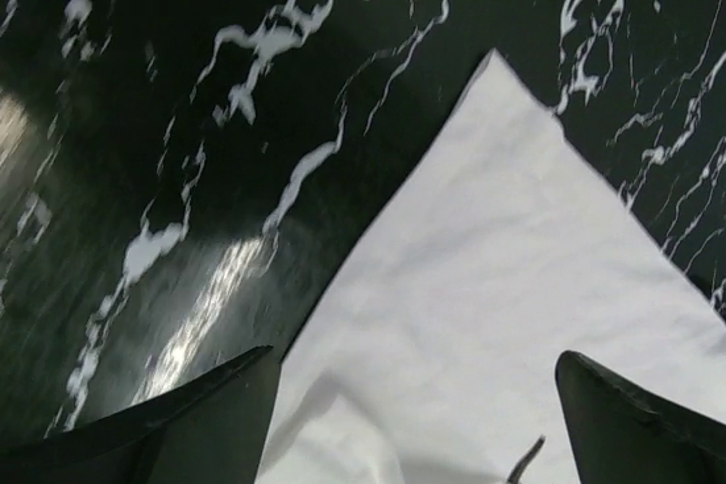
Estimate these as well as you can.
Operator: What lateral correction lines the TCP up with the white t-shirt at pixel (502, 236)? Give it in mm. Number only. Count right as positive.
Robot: 45
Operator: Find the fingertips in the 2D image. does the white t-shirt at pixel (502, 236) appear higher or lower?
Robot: higher
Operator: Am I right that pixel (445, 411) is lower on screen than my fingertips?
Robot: yes
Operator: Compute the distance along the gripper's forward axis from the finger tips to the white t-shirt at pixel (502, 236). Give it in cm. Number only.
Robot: 12.8
